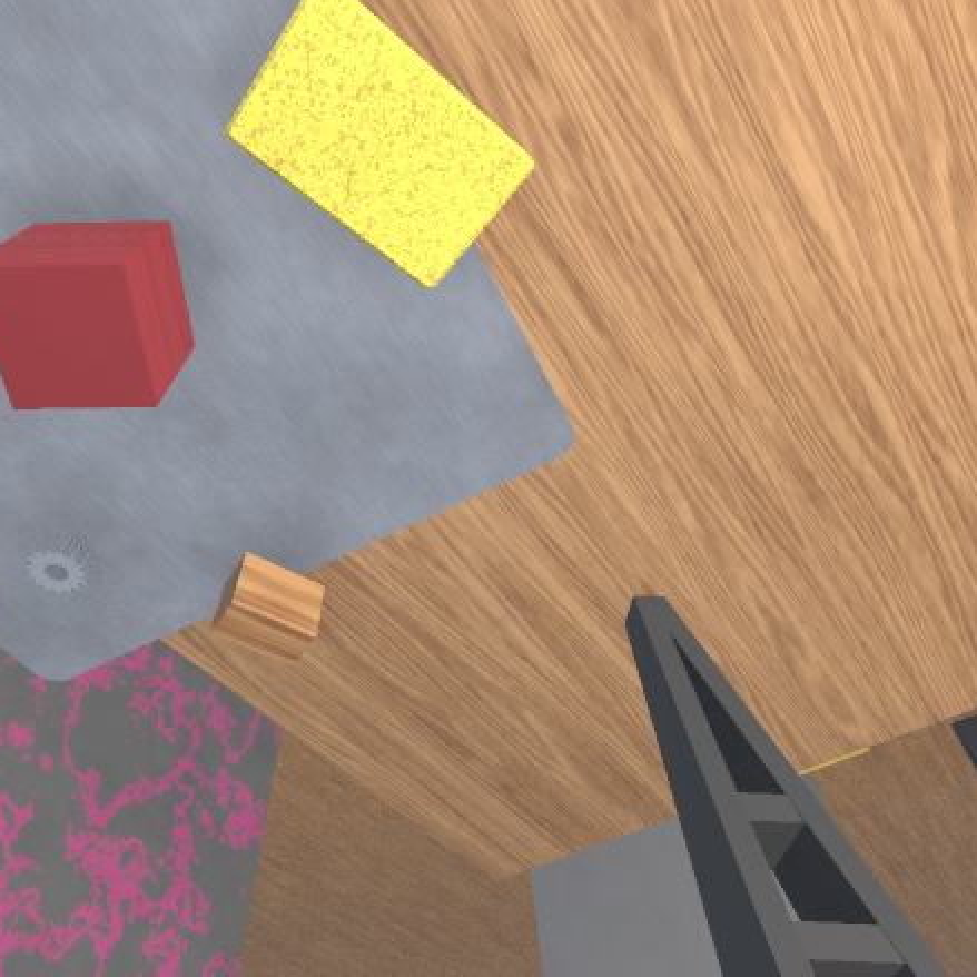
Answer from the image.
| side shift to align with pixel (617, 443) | 11.9 cm right. |
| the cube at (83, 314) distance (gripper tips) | 23.1 cm. |
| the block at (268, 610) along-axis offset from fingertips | 21.4 cm. |
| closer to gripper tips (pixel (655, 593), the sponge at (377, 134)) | The sponge at (377, 134). |
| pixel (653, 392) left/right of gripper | Right. |
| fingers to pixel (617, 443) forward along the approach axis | 25.6 cm. |
